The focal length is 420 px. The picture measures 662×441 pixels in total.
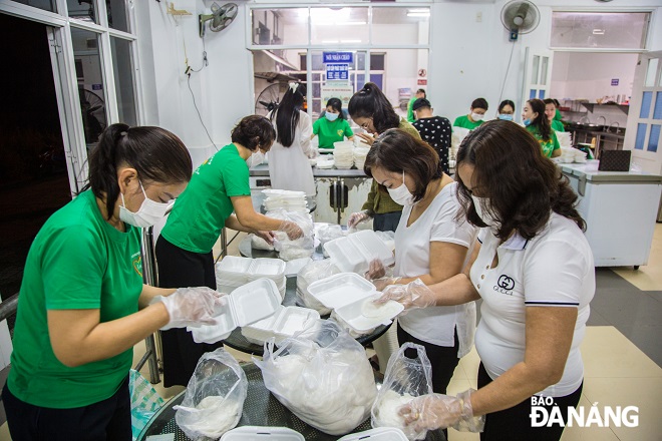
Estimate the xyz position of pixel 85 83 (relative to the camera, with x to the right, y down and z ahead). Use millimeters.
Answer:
(-2364, -1320, 4043)

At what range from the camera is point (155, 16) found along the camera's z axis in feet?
16.7

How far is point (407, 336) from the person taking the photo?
1653mm

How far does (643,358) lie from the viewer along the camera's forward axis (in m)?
2.66

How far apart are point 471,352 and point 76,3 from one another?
4405 millimetres

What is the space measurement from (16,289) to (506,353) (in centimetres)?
405

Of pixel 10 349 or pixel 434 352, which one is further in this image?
pixel 10 349

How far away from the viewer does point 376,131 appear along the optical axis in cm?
299

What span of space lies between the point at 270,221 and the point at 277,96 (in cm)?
578

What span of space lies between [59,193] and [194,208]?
2.88m

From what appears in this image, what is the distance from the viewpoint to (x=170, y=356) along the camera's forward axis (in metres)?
2.29

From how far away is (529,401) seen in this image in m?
1.14

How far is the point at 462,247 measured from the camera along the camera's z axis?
1.48 meters

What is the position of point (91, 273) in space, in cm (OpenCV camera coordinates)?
(-52, 12, 92)

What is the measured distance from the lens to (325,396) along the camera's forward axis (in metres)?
1.03

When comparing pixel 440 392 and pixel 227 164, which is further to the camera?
pixel 227 164

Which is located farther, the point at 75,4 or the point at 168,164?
the point at 75,4

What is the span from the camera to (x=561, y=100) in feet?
36.9

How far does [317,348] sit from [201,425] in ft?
1.18

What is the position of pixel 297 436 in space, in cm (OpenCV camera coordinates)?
(-8, 54, 104)

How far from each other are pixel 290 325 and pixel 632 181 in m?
3.67

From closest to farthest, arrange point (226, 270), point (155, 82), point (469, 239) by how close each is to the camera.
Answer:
1. point (469, 239)
2. point (226, 270)
3. point (155, 82)

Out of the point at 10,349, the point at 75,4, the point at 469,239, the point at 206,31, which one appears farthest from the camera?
the point at 206,31
